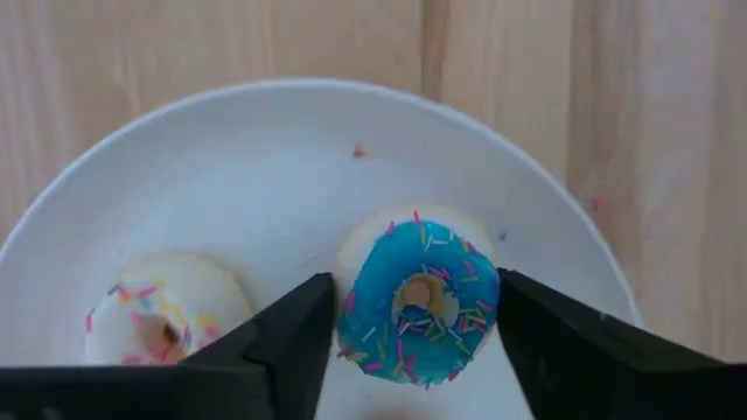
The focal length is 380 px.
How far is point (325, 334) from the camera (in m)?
0.091
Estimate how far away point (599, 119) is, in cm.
12.0
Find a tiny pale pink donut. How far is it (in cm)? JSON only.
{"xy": [162, 320], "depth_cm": 10.8}
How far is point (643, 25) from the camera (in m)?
0.117
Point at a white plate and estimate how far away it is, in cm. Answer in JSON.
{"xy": [234, 175], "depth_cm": 11.2}
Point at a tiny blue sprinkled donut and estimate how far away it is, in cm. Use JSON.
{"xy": [417, 296], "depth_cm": 9.3}
